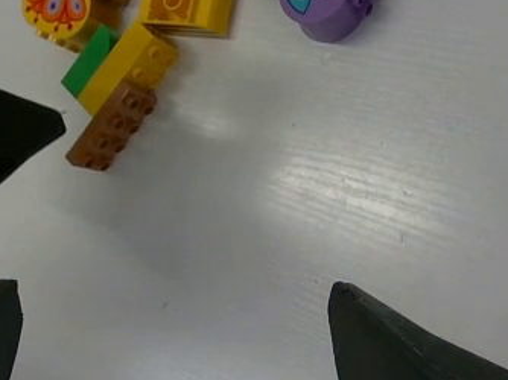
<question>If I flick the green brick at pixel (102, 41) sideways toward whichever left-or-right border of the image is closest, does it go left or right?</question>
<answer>left</answer>
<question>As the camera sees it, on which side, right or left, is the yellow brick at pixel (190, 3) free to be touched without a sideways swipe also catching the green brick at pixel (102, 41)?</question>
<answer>right</answer>
